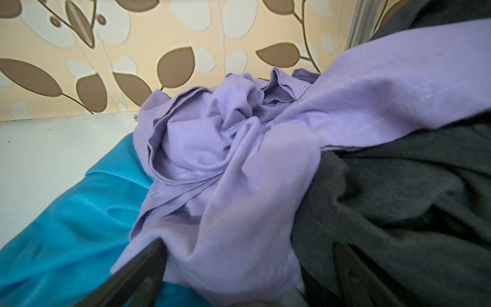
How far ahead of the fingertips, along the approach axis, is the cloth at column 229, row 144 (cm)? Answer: 8.1 centimetres
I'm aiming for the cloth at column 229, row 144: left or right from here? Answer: left
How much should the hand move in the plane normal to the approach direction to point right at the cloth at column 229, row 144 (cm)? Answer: left: 1.7 centimetres and up: 2.0 centimetres
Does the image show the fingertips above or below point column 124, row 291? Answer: above
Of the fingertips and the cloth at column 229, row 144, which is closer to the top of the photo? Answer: the cloth at column 229, row 144
